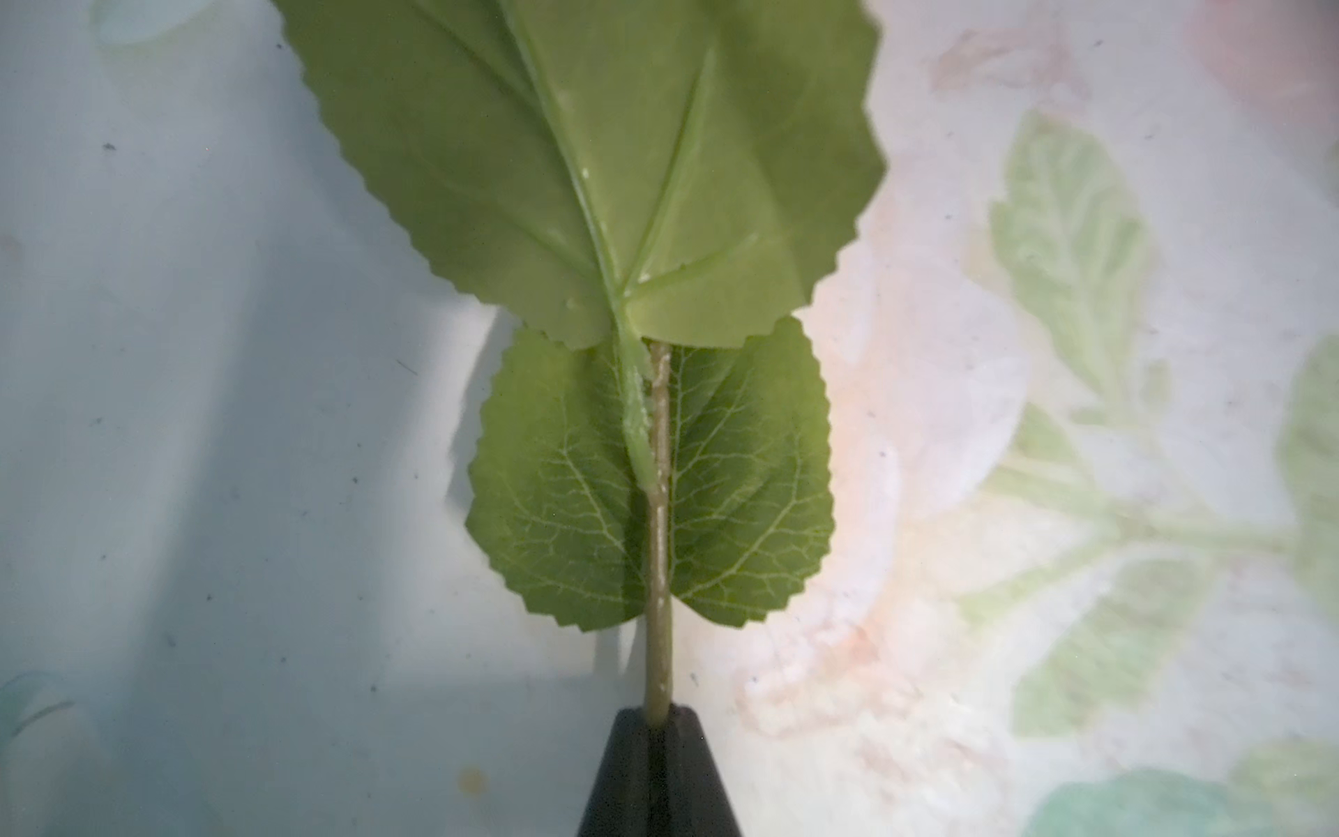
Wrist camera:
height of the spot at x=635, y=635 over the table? 0.000 meters
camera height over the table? 0.101 meters
